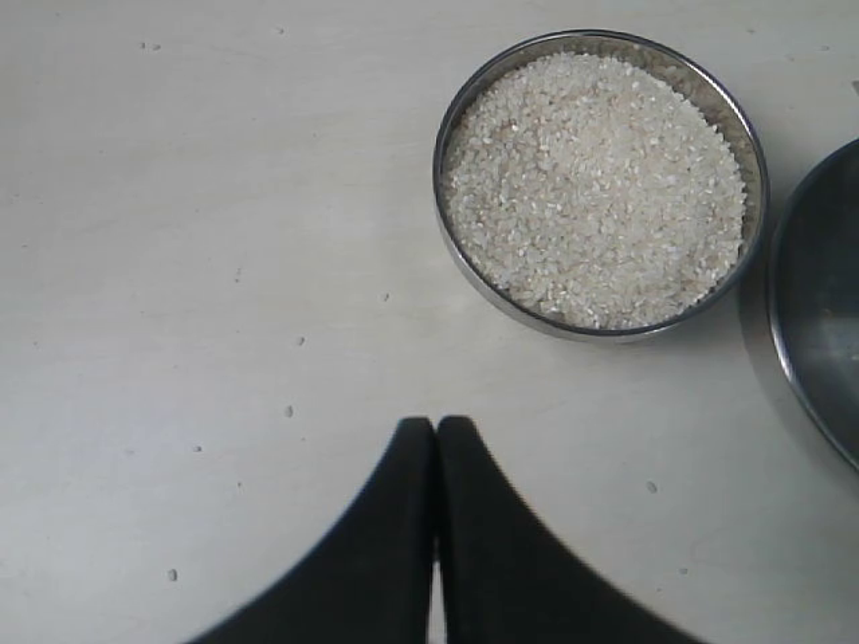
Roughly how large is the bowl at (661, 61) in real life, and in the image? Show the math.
True span ≈ 13.9 cm
Edges: (432, 176), (768, 194)
Apparent span = √((768 − 432)² + (194 − 176)²) = 336 px
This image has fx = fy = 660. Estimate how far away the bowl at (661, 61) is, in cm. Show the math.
Distance = focal length × true span ÷ apparent span = 660 × 13.9 ÷ 336 = 27.3 cm
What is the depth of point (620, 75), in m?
0.299
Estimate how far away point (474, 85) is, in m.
0.287
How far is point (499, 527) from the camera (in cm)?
8.0
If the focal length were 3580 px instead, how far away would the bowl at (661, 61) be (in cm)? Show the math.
Distance = focal length × true span ÷ apparent span = 3580 × 13.9 ÷ 336 = 148.1 cm
